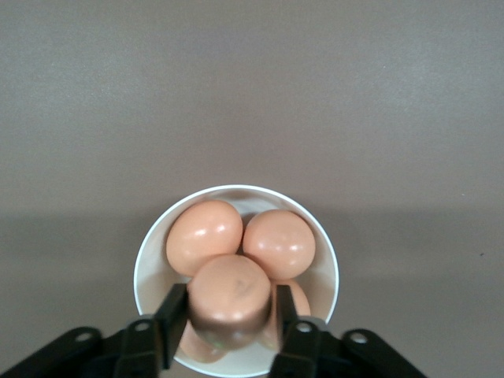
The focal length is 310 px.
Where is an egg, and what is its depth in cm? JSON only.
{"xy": [207, 231], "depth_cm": 17.5}
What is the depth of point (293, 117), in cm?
21.0
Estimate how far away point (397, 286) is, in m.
0.228
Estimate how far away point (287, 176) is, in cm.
21.5
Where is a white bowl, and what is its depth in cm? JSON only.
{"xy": [154, 277], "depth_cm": 18.9}
